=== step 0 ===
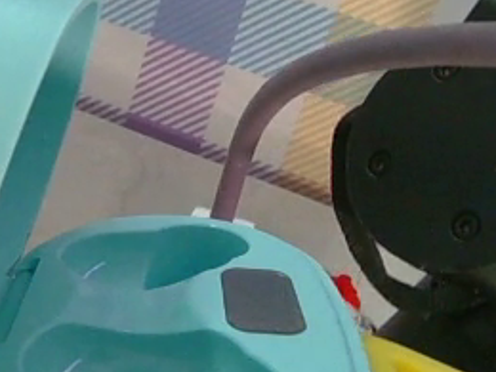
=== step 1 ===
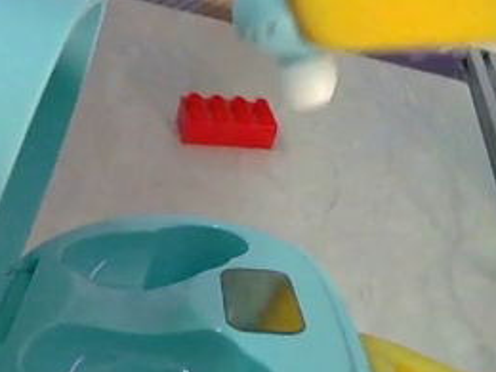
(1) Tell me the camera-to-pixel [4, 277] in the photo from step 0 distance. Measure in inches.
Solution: 3.2
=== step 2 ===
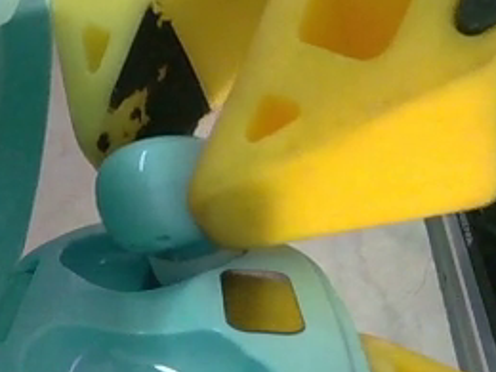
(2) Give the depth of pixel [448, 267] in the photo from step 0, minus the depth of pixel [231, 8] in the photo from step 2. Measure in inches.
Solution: 2.3
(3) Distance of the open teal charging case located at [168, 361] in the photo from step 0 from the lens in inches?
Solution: 3.0
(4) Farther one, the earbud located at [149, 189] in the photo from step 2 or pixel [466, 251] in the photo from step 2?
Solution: pixel [466, 251] in the photo from step 2
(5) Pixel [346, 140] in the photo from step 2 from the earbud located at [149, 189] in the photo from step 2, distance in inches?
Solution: 0.9
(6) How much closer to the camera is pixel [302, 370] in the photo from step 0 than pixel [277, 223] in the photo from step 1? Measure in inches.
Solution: 15.2
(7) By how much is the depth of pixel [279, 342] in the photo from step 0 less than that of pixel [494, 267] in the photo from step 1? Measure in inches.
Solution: 15.7
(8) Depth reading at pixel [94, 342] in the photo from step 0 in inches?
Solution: 3.0
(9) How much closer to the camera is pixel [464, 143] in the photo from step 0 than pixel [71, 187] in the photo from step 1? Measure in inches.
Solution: 10.6
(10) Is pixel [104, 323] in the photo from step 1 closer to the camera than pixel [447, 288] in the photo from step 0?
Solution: Yep
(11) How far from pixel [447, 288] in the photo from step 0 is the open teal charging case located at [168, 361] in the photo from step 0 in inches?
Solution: 6.9
